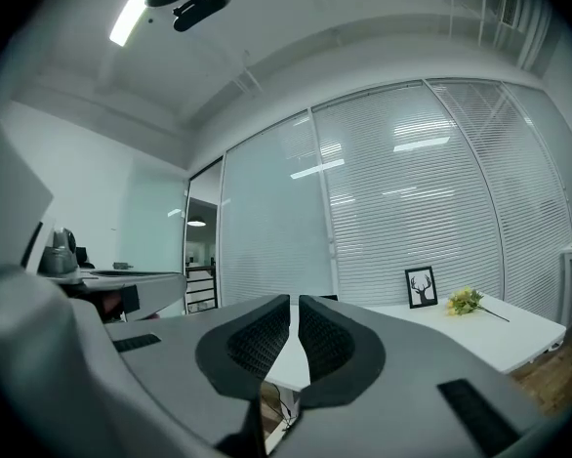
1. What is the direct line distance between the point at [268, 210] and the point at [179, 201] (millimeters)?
1807 millimeters
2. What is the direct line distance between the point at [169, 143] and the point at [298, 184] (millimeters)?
2736 millimeters
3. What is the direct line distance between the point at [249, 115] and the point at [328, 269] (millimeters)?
2049 millimeters
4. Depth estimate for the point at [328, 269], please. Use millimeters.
919 millimeters
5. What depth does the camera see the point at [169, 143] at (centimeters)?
208.8 centimeters
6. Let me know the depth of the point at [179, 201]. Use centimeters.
207.2 centimeters
